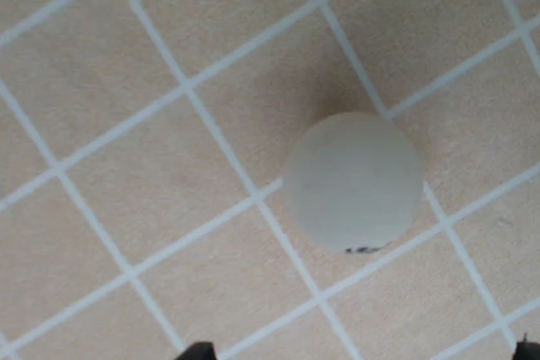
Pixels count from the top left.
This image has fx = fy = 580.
how wide would u say the ball at (352, 175) is
(1) 62 mm
(2) 38 mm
2

Could you estimate how far the ball at (352, 175) is from the camera?
(1) 35 mm
(2) 151 mm
(3) 73 mm
2

